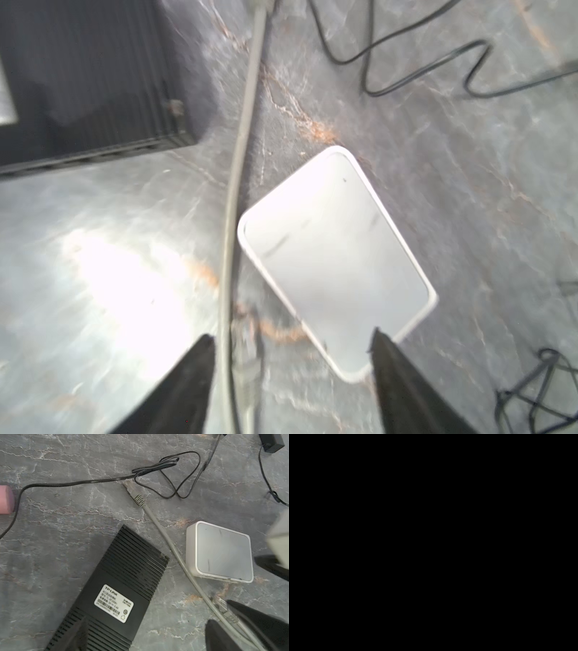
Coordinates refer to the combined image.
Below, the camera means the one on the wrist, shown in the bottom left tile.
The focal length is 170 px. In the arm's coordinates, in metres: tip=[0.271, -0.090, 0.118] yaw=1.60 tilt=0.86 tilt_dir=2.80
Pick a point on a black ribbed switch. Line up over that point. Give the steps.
Black ribbed switch: at (119, 573)
Going straight down, the gripper lands at: (106, 617)
Error right in the image ~ 0.010 m
Error up in the image ~ 0.039 m
Image right, in the arm's axes = (cos(yaw), sin(yaw)) = (cos(1.60), sin(1.60)) = (-0.029, 1.000)
Image up, in the arm's axes = (-sin(yaw), cos(yaw)) = (-1.000, -0.029)
Move = error right * image right + error up * image up = 0.010 * (-0.029, 1.000) + 0.039 * (-1.000, -0.029) = (-0.039, 0.009) m
New position = tip + move = (0.271, -0.090) + (-0.039, 0.009) = (0.232, -0.081) m
Distance to move = sqrt((-0.039)**2 + 0.009**2) = 0.040 m
Lined up already (within 0.02 m)? 0.040 >= 0.02, so no
